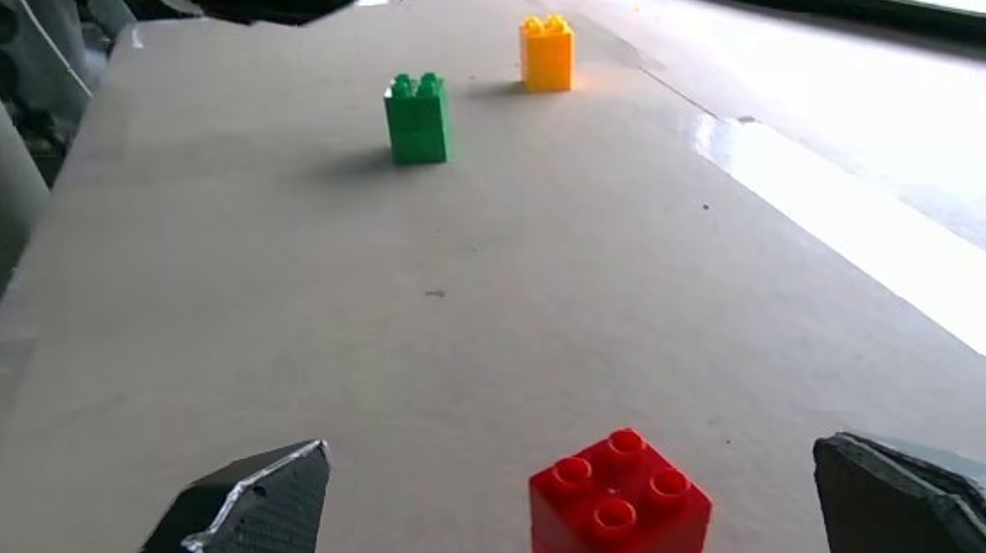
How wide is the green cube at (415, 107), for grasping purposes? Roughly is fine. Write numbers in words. three centimetres
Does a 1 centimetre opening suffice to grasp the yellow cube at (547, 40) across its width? nope
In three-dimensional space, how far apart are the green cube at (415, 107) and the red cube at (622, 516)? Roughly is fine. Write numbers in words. twenty-nine centimetres
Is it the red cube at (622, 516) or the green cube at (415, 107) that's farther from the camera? the green cube
